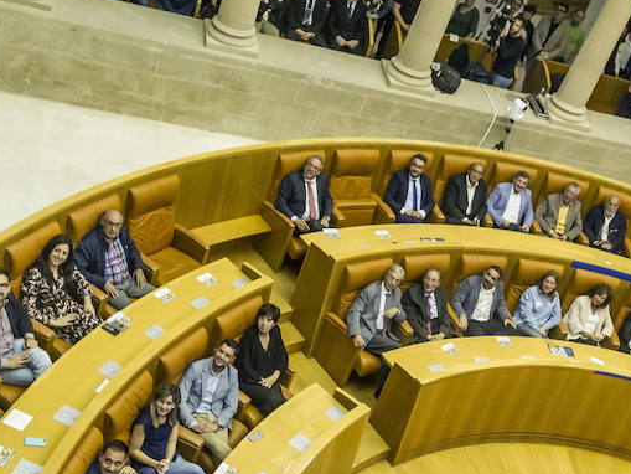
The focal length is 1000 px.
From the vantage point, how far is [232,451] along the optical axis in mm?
6829

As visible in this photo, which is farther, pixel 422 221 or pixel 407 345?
pixel 422 221

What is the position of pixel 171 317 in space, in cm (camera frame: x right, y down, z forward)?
(-97, 55, 720)

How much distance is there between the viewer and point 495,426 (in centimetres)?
856

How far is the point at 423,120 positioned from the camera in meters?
11.3

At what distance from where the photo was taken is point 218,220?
9.31 meters

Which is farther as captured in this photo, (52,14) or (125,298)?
(52,14)

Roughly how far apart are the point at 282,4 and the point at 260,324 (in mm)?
5033

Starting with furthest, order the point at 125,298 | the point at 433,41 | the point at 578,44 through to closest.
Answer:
1. the point at 578,44
2. the point at 433,41
3. the point at 125,298

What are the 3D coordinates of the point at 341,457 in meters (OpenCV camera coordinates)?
(0.20, 1.59, 7.29)

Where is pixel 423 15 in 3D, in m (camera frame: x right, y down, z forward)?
(1.20, -2.44, 10.96)

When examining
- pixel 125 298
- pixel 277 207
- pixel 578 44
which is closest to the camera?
pixel 125 298

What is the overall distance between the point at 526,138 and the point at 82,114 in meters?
4.92

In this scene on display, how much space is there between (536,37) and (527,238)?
4780mm

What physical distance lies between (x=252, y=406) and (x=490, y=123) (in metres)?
5.27

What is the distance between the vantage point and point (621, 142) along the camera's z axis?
469 inches

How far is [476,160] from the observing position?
404 inches

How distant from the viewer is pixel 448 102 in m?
11.3

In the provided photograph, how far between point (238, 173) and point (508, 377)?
118 inches

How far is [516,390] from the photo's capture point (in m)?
8.35

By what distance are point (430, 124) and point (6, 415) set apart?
652cm

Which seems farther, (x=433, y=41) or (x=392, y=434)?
(x=433, y=41)

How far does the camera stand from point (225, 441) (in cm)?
711
